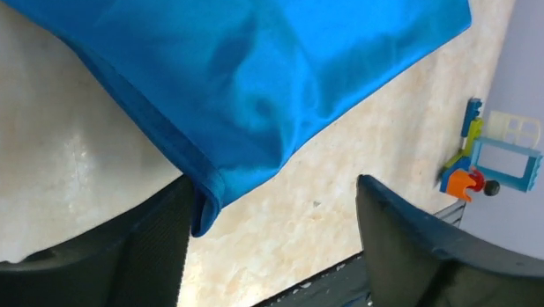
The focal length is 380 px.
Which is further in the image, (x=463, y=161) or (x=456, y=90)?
(x=463, y=161)

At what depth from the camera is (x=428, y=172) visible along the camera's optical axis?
1.849ft

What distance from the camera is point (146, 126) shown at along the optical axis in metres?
0.173

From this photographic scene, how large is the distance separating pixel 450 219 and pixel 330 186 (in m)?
0.520

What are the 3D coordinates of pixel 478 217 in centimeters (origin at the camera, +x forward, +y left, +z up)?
(81.0, -43.9, -13.7)

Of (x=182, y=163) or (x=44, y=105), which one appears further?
(x=182, y=163)

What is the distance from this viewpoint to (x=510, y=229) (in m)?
0.774

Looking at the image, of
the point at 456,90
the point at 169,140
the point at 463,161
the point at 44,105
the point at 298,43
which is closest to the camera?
the point at 44,105

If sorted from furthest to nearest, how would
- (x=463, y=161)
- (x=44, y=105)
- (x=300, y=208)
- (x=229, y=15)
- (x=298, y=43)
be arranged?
(x=463, y=161) > (x=300, y=208) > (x=298, y=43) > (x=229, y=15) > (x=44, y=105)

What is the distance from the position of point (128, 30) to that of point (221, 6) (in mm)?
53

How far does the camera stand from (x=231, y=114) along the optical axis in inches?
8.32

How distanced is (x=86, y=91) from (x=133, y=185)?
0.177ft

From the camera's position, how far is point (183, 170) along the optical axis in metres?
0.178

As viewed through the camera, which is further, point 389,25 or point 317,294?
point 317,294

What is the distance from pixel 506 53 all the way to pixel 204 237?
76.6 cm

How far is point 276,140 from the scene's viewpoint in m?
0.237

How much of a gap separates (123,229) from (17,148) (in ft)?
0.286

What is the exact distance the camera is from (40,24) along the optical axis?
0.138 meters

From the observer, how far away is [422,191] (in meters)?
0.563

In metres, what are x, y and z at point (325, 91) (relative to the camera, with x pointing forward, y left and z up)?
(0.283, -0.040, 0.046)

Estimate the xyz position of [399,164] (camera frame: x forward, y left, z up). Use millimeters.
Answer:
(461, -155, -12)

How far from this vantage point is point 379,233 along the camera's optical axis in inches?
4.50
